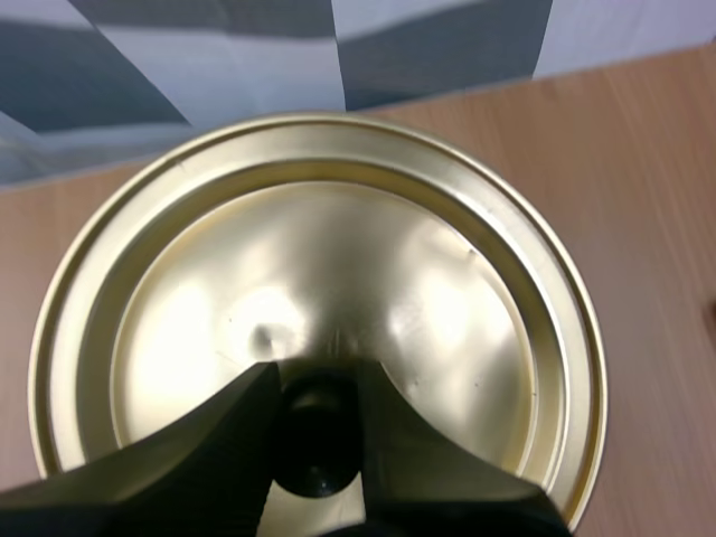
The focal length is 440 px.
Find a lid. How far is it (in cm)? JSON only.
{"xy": [304, 241], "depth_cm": 14.4}
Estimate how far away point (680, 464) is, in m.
0.307
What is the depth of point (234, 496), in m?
0.087
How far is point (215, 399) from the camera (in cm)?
9.7
